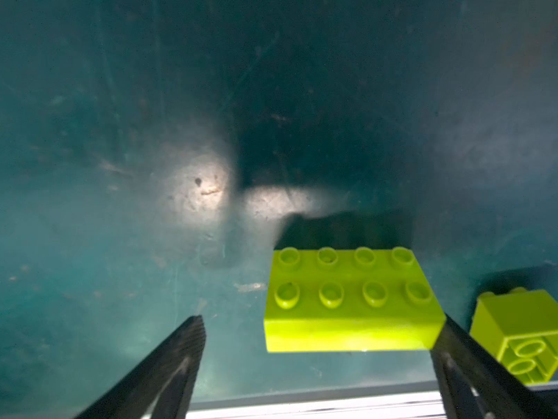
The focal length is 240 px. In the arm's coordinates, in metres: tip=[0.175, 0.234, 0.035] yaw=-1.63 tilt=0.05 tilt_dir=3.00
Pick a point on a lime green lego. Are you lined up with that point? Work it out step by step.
Lime green lego: pixel (348, 300)
Going straight down, the gripper lands at: (304, 327)
Offset right in the picture ≈ 0.016 m
Offset up in the picture ≈ 0.016 m
Picture right, in the arm's axes = (cos(yaw), sin(yaw)) = (cos(-1.63), sin(-1.63)) = (-0.059, -0.998)
Picture up, in the arm's axes = (-sin(yaw), cos(yaw)) = (0.998, -0.059)
Move = offset right * picture right + offset up * picture up = 0.016 * (-0.059, -0.998) + 0.016 * (0.998, -0.059) = (0.015, -0.017) m
Goal = tip + move = (0.175, 0.234) + (0.015, -0.017) = (0.190, 0.217) m
Length of the move = sqrt(0.015^2 + (-0.017)^2) = 0.023 m
Lined up (within 0.02 m)? 0.023 >= 0.02, so no
